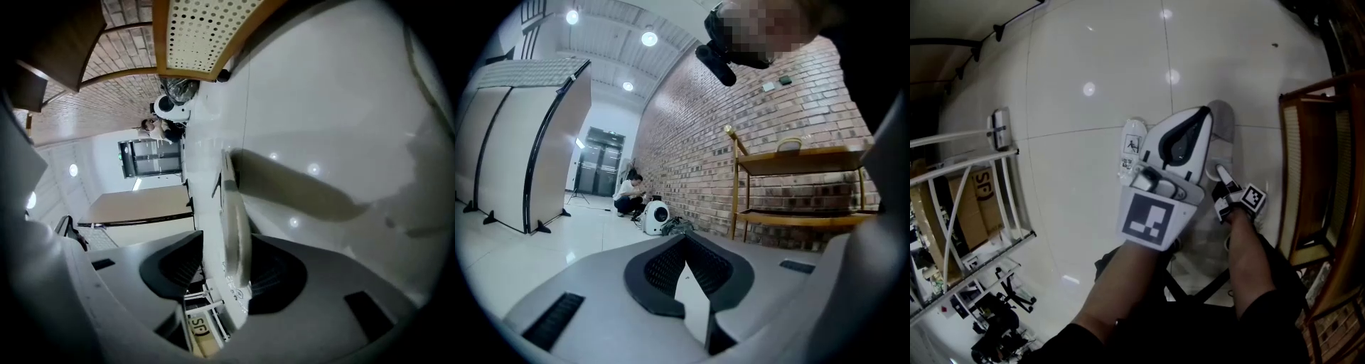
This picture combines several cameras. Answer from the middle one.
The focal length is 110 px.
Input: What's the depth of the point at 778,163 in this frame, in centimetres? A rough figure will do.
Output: 32 cm.
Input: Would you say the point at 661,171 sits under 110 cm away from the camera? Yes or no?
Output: No.
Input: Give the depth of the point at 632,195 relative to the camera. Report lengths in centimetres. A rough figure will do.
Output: 180 cm.
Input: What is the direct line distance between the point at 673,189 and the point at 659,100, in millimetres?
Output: 3007 mm.
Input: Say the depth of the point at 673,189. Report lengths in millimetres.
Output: 1407 mm.
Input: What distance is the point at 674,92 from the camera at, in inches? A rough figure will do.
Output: 81 in.
